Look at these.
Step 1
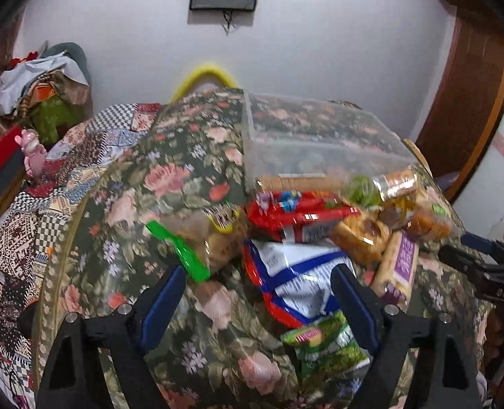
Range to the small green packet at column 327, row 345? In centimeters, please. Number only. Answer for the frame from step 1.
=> 10.4
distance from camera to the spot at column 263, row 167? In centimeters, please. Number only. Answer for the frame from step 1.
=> 23.6
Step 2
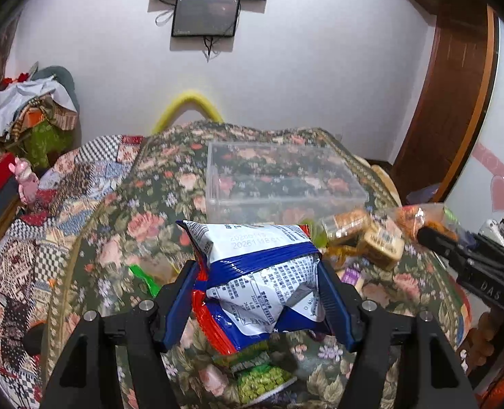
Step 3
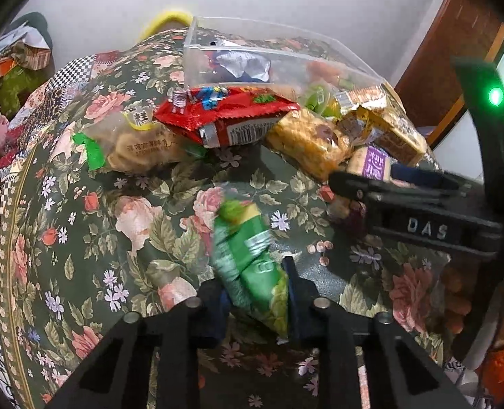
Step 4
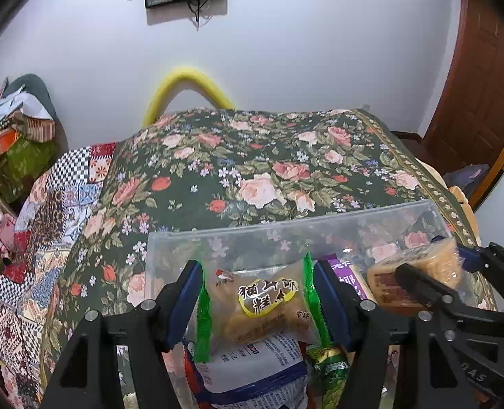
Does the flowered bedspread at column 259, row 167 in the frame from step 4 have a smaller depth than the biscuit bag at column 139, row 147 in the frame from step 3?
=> no
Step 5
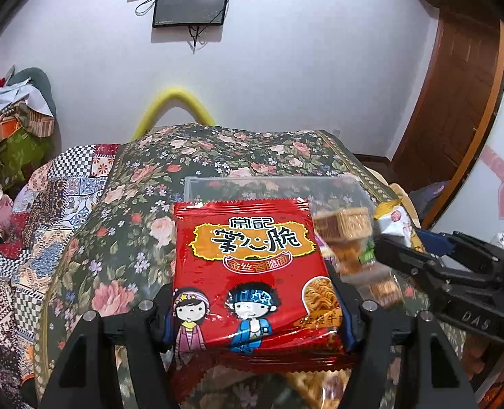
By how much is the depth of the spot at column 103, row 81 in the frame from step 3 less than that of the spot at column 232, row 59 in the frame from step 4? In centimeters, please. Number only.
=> 74.0
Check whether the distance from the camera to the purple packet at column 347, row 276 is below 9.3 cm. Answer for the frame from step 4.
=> no
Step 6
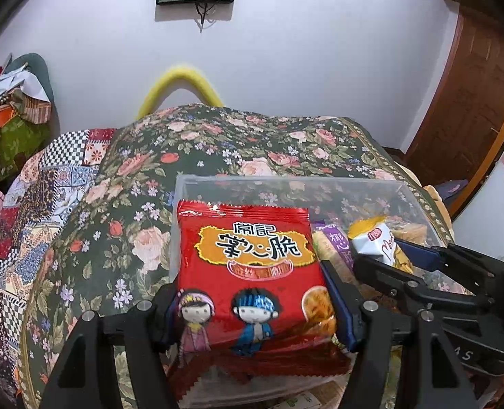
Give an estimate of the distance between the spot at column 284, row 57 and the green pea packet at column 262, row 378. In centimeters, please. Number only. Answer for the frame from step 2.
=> 161.0
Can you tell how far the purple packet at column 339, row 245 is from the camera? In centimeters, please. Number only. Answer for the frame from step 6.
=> 18.4
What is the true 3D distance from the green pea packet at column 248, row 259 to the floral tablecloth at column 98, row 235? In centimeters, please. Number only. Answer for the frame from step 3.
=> 11.9
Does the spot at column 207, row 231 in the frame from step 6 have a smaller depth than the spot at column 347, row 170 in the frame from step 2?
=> yes
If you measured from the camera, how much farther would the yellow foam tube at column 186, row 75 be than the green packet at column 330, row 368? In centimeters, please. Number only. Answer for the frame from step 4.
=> 83.1
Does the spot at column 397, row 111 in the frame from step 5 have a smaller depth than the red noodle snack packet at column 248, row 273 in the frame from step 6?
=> no
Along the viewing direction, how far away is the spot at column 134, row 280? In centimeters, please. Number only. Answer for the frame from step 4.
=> 18.0
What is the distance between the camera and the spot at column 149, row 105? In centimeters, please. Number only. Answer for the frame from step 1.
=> 73.2
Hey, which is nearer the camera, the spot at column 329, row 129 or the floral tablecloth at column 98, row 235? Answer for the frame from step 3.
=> floral tablecloth at column 98, row 235
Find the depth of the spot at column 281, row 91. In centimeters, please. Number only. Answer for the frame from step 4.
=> 115.5
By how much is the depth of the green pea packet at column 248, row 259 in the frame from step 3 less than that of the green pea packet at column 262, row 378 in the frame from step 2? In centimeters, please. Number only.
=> 5.2
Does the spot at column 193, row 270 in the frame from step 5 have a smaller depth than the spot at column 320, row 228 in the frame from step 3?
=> yes
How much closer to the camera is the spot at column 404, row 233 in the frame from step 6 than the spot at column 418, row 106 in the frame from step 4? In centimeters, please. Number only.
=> 118.4
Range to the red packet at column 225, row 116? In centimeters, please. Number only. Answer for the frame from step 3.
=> 11.5
